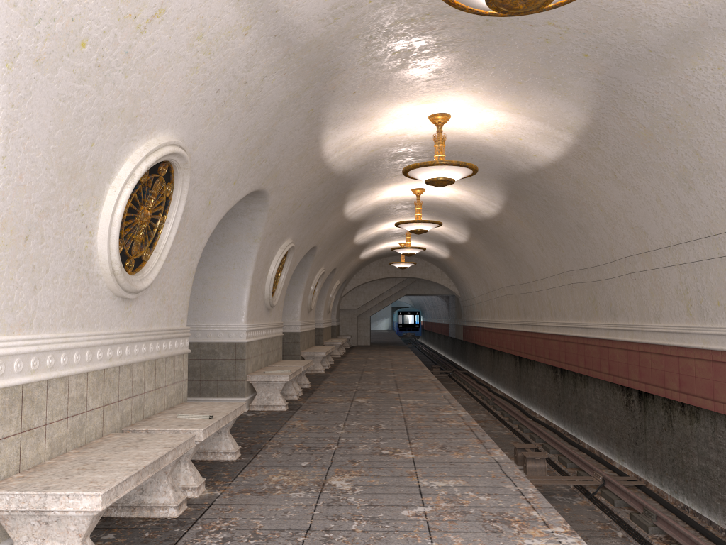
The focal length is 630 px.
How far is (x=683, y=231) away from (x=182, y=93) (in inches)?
223

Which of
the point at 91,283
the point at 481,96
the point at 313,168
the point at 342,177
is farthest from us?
the point at 342,177

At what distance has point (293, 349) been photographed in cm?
1490

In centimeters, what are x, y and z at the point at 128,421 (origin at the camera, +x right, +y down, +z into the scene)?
(-178, 113, 479)

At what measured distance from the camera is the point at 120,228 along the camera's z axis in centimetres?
417

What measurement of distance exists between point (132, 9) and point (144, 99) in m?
0.73

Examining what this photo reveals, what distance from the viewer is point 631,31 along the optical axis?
17.3 ft

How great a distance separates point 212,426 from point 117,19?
3007mm

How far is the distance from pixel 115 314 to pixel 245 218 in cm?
401

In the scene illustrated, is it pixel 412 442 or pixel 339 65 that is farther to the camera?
pixel 412 442

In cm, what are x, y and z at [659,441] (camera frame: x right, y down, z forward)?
(401, 229, 850)

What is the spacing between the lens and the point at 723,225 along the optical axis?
20.8ft

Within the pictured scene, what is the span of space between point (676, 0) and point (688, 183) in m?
2.44

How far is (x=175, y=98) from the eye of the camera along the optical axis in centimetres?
433

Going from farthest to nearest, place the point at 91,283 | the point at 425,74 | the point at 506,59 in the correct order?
the point at 425,74
the point at 506,59
the point at 91,283

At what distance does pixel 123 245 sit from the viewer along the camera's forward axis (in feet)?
14.7

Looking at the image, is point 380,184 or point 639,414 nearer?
point 639,414

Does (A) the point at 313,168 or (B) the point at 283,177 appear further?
(A) the point at 313,168

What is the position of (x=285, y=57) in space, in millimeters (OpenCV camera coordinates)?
(-642, -1779, 5198)

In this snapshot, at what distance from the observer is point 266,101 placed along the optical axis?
18.6 ft

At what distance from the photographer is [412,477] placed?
5.21 meters

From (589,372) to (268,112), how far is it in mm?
7803

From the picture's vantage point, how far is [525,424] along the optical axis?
43.2 feet
